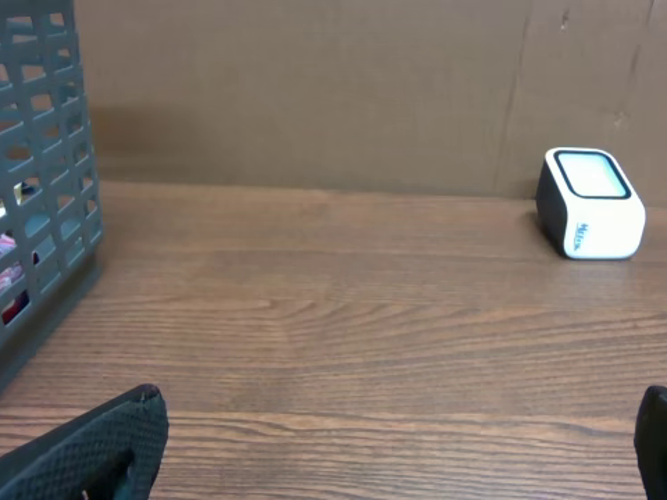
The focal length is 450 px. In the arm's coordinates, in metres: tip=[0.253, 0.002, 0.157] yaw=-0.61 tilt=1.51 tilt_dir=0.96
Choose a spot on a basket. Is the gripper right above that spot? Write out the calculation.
Basket: at (22, 179)
Spot straight below the gripper: below the picture
Offset right in the picture: about -0.233 m
Offset up in the picture: about 0.202 m
Picture right, in the arm's axes = (cos(yaw), sin(yaw)) = (cos(-0.61), sin(-0.61)) = (0.820, -0.573)
Picture up, in the arm's axes = (-sin(yaw), cos(yaw)) = (0.573, 0.820)
Move = offset right * picture right + offset up * picture up = -0.233 * (0.820, -0.573) + 0.202 * (0.573, 0.820) = (-0.075, 0.299) m
New position = tip + move = (0.253, 0.002) + (-0.075, 0.299) = (0.178, 0.301) m
Length of the move = sqrt((-0.075)^2 + 0.299^2) = 0.308 m
Lined up (within 0.02 m)? 0.308 >= 0.02, so no
